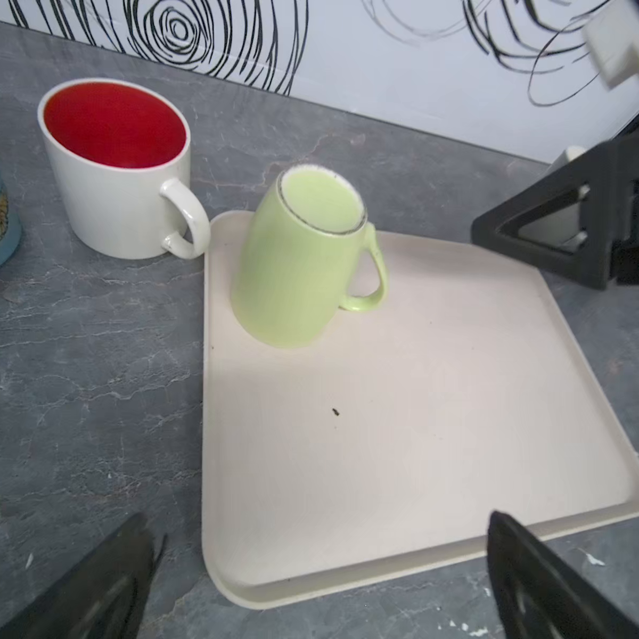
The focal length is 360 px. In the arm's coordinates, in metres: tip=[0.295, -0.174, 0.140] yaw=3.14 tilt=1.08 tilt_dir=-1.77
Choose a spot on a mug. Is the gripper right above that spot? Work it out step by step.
Mug: pixel (302, 261)
Going straight down, the gripper lands at: (240, 550)
Error right in the image ~ 0.008 m
Error up in the image ~ 0.135 m
Image right, in the arm's axes = (cos(yaw), sin(yaw)) = (cos(3.14), sin(3.14)) = (-1.000, 0.002)
Image up, in the arm's axes = (-sin(yaw), cos(yaw)) = (-0.002, -1.000)
Move = error right * image right + error up * image up = 0.008 * (-1.000, 0.002) + 0.135 * (-0.002, -1.000) = (-0.008, -0.135) m
Target = tip + move = (0.295, -0.174) + (-0.008, -0.135) = (0.287, -0.309) m
Distance to move = sqrt((-0.008)**2 + (-0.135)**2) = 0.135 m
Lined up (within 0.02 m)? 0.135 >= 0.02, so no
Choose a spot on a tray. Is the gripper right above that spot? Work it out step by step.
Tray: pixel (423, 442)
Going straight down, the gripper lands at: (240, 550)
Error right in the image ~ 0.133 m
Error up in the image ~ 0.069 m
Image right, in the arm's axes = (cos(yaw), sin(yaw)) = (cos(3.14), sin(3.14)) = (-1.000, 0.002)
Image up, in the arm's axes = (-sin(yaw), cos(yaw)) = (-0.002, -1.000)
Move = error right * image right + error up * image up = 0.133 * (-1.000, 0.002) + 0.069 * (-0.002, -1.000) = (-0.133, -0.069) m
Target = tip + move = (0.295, -0.174) + (-0.133, -0.069) = (0.162, -0.243) m
Distance to move = sqrt((-0.133)**2 + (-0.069)**2) = 0.150 m
Lined up (within 0.02 m)? 0.150 >= 0.02, so no
